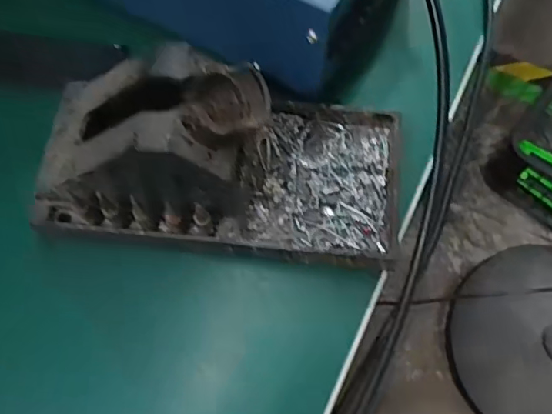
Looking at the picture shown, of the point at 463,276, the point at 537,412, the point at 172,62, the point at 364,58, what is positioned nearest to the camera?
the point at 172,62

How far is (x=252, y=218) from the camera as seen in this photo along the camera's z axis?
0.813ft

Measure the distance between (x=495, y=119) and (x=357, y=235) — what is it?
99.3 cm

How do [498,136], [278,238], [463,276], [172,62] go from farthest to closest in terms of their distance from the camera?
[498,136] → [463,276] → [278,238] → [172,62]

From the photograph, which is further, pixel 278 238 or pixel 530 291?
pixel 530 291

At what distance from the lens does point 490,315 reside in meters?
0.94

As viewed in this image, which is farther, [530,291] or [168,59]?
[530,291]

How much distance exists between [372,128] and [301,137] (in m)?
0.04

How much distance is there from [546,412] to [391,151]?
84.0 cm

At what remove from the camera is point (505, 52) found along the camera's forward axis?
119.9cm

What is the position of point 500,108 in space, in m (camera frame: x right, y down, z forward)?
(0.466, -0.205, 1.138)

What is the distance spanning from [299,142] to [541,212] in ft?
3.02

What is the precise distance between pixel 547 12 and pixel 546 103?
0.864ft

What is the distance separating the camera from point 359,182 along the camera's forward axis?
0.25m

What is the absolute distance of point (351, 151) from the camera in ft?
0.85

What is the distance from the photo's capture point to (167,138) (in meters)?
0.19

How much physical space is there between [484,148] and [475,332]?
14.98 inches

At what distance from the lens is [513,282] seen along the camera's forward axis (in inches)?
37.02

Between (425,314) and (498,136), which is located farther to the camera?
(498,136)

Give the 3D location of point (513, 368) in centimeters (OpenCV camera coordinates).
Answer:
(40.0, 27.2, 92.1)

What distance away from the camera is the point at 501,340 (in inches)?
36.62

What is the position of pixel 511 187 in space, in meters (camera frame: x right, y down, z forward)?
(0.456, -0.038, 1.063)

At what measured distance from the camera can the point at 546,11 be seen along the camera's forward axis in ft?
4.01
